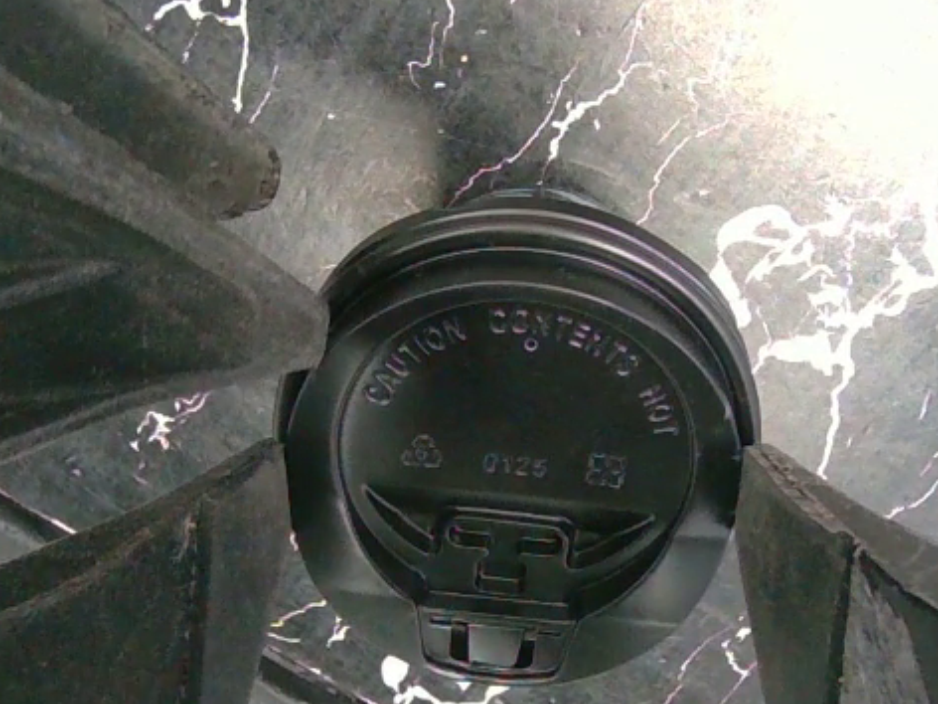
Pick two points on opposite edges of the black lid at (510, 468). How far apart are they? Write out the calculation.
Real span ~ 8.7 cm
Edge pixels: (455, 673), (583, 205)
Apparent span = sqrt((583 - 455)**2 + (673 - 205)**2) = 485 px
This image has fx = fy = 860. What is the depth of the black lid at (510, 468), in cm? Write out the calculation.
Depth = focal length * real span / apparent span = 860 * 8.7 / 485 = 15.4 cm
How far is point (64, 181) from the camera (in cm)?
9.2
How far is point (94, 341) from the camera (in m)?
0.110
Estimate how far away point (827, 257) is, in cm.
23.5
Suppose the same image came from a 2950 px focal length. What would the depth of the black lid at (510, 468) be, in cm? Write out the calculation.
Depth = focal length * real span / apparent span = 2950 * 8.7 / 485 = 52.9 cm
